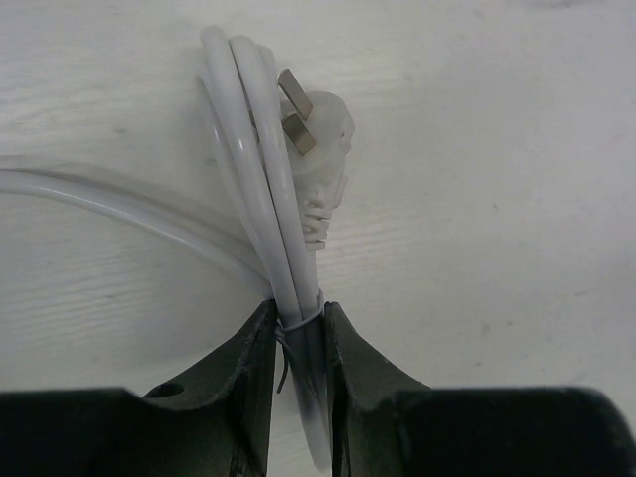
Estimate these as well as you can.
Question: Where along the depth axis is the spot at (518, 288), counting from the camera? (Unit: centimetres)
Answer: The spot at (518, 288) sits about 20.2 centimetres away.

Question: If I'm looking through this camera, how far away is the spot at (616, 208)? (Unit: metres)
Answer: The spot at (616, 208) sits about 0.206 metres away.

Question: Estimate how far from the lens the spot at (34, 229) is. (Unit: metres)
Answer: The camera is 0.138 metres from the spot at (34, 229).

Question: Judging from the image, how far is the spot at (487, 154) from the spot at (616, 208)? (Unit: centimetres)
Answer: I'd say 9.0 centimetres.

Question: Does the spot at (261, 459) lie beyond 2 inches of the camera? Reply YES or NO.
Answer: YES

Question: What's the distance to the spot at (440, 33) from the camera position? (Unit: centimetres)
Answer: I'd say 15.7 centimetres.

